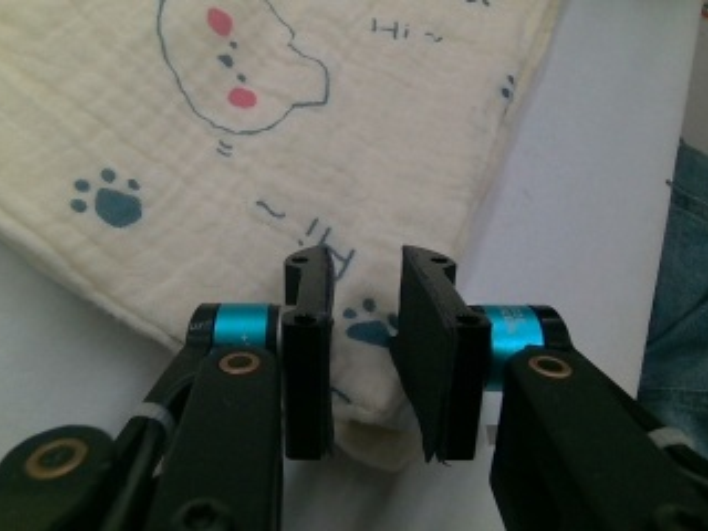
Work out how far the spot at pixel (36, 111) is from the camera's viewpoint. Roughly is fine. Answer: 11 cm
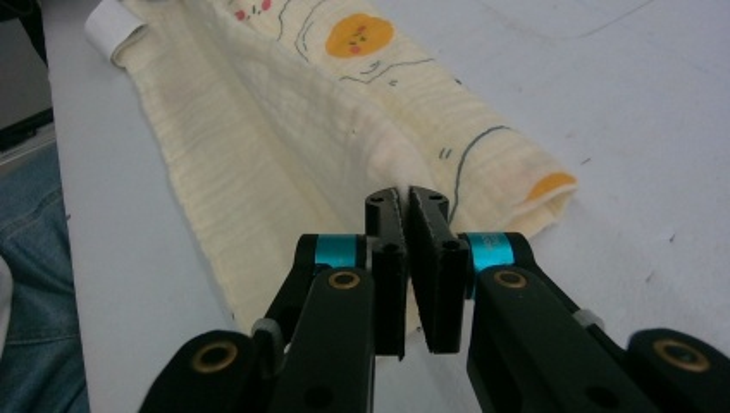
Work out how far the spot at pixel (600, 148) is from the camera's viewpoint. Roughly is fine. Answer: 15 cm
